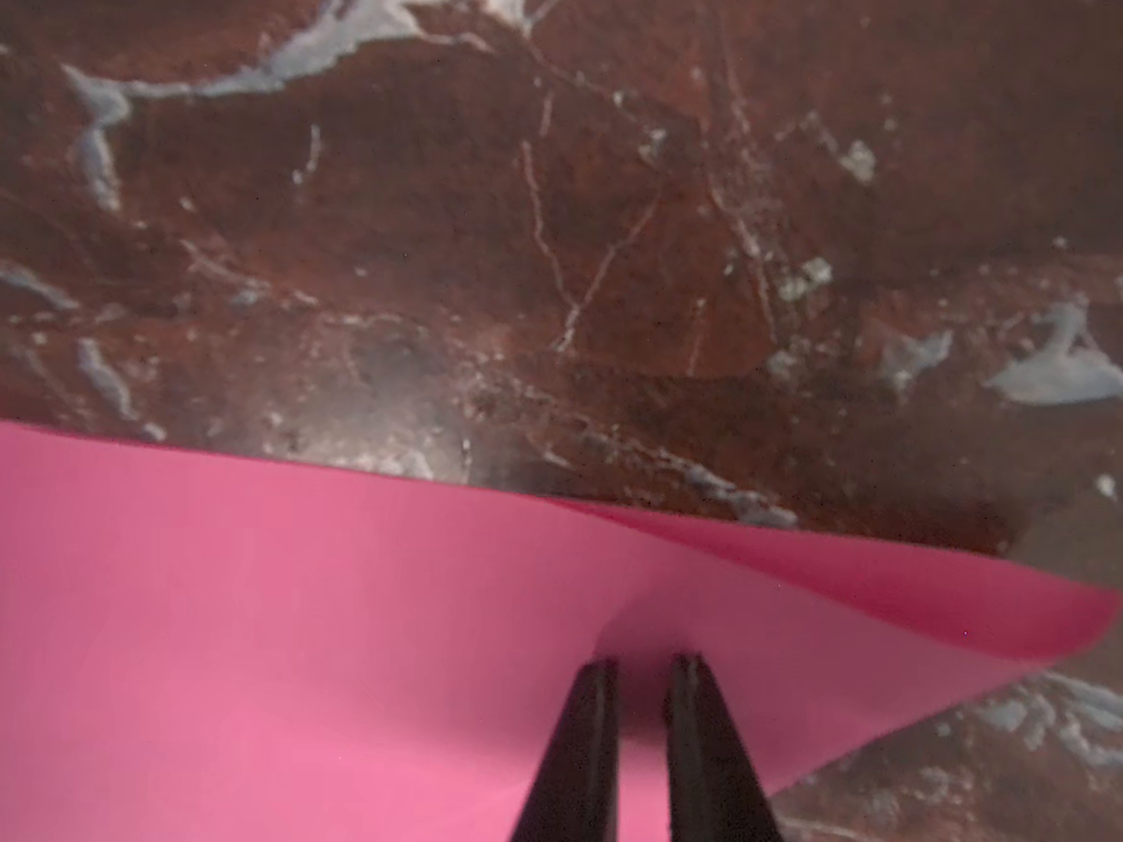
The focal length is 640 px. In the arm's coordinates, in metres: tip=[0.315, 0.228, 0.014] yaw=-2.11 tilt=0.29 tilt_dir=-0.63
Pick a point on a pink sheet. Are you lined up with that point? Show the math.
Pink sheet: at (230, 684)
Going straight down, the gripper lands at: (645, 694)
Gap right in the image: about -0.062 m
Gap up in the image: about 0.001 m
Image right, in the arm's axes = (cos(yaw), sin(yaw)) = (cos(-2.11), sin(-2.11)) = (-0.513, -0.858)
Image up, in the arm's axes = (-sin(yaw), cos(yaw)) = (0.858, -0.513)
Move = gap right * image right + gap up * image up = -0.062 * (-0.513, -0.858) + 0.001 * (0.858, -0.513) = (0.033, 0.053) m
Goal = tip + move = (0.315, 0.228) + (0.033, 0.053) = (0.348, 0.281) m
Distance to move = sqrt(0.033^2 + 0.053^2) = 0.062 m
Lined up (within 0.02 m)? 0.062 >= 0.02, so no
